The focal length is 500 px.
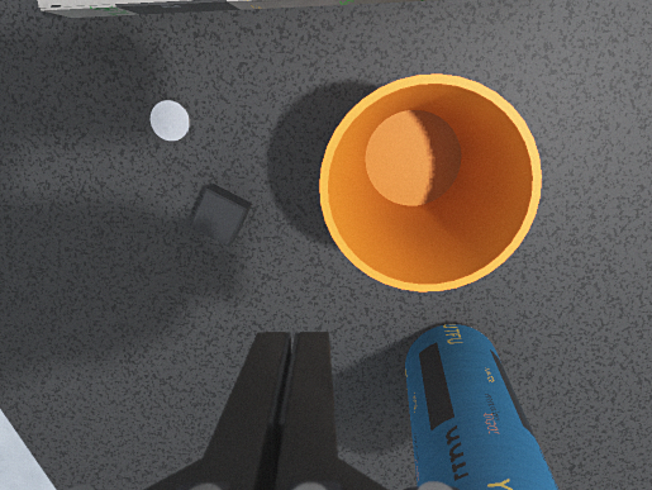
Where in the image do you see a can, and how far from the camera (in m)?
(481,441), 0.187 m

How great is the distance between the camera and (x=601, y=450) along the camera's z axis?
0.301 metres

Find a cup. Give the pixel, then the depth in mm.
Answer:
(431, 182), 259 mm

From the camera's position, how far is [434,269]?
199 millimetres

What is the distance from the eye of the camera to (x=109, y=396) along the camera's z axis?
0.323 m

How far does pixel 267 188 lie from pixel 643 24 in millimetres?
200

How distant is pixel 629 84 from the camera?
239 mm

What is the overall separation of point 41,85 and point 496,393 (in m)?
0.273

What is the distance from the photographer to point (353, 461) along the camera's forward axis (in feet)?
1.050

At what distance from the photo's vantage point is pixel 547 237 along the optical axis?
26.5 cm

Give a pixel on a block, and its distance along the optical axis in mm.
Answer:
(220,214), 264 mm

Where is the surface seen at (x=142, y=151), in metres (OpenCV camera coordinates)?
(-0.098, -0.050, 0.273)

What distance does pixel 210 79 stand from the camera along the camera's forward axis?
0.848 feet

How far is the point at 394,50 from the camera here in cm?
24.6

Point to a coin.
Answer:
(170, 120)

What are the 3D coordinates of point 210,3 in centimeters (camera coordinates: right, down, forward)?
(-5.1, -10.8, 22.7)
